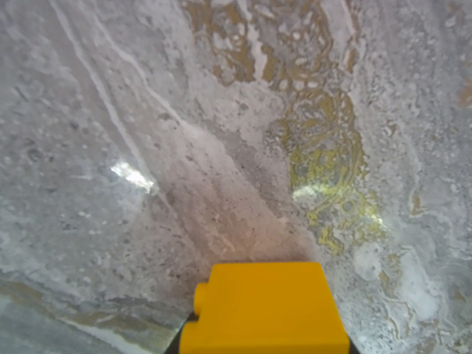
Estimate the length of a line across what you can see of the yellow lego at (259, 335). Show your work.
Physical size ≈ 4.3 cm
Opposite edges: (181, 335), (347, 335)
Size in the image = 347 - 181 = 166 px
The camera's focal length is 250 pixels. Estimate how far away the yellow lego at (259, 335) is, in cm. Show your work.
Depth = focal length * physical size / size in the image = 250 * 4.3 / 166 = 6.5 cm
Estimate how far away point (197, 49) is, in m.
0.071
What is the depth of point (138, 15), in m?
0.067
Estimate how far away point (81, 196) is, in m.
0.078
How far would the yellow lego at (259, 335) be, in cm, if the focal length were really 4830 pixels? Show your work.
Depth = focal length * physical size / size in the image = 4830 * 4.3 / 166 = 125.1 cm
